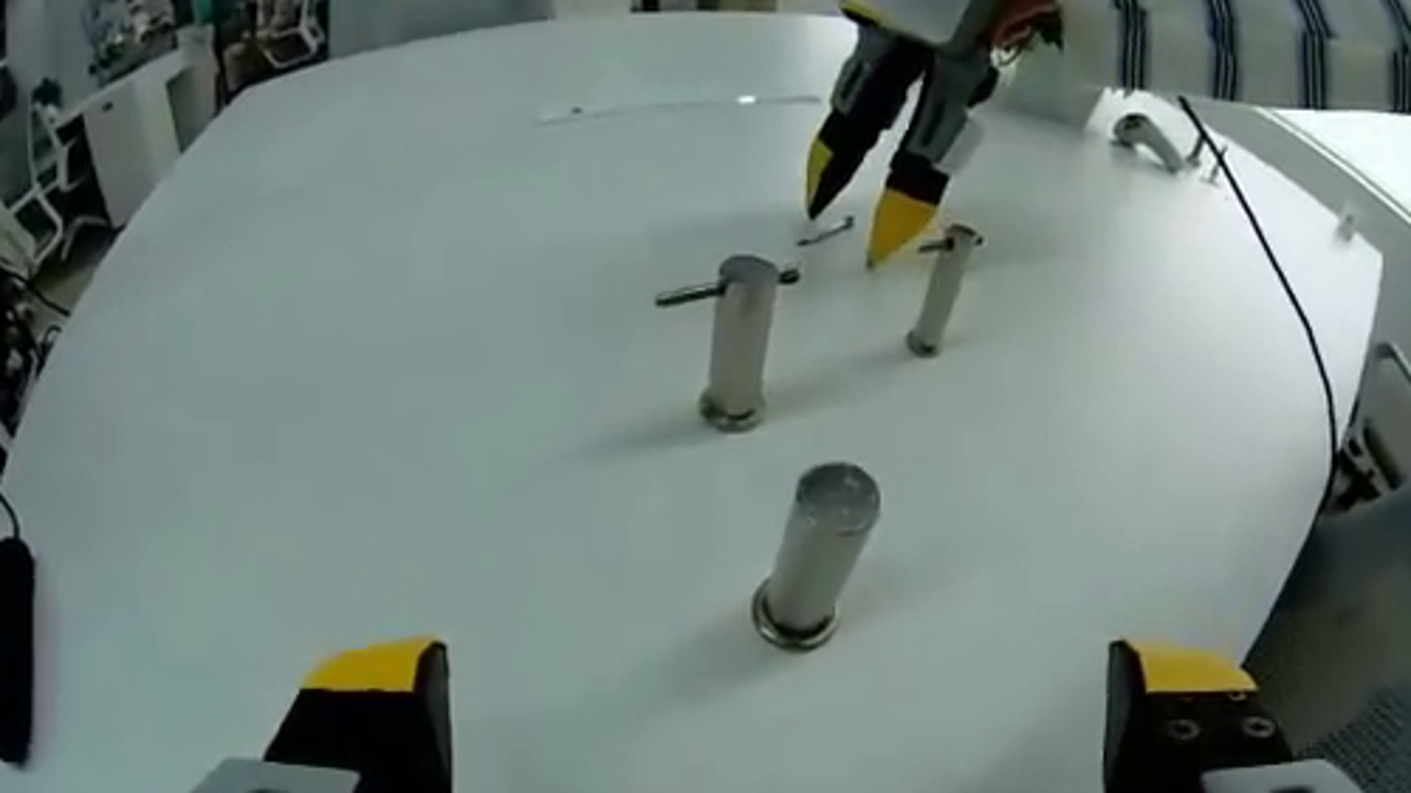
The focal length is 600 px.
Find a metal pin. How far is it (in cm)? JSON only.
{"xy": [831, 520], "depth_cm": 12.7}
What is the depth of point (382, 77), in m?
0.57
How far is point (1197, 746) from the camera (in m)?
0.06
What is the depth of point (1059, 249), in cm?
39.3
